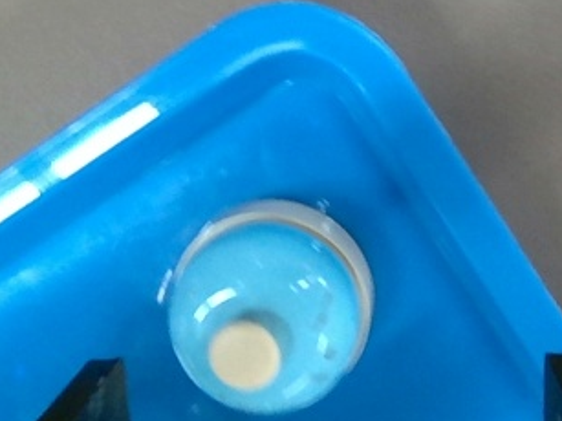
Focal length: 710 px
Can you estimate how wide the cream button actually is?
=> 1.9 centimetres
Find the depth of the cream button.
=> 19.6 centimetres
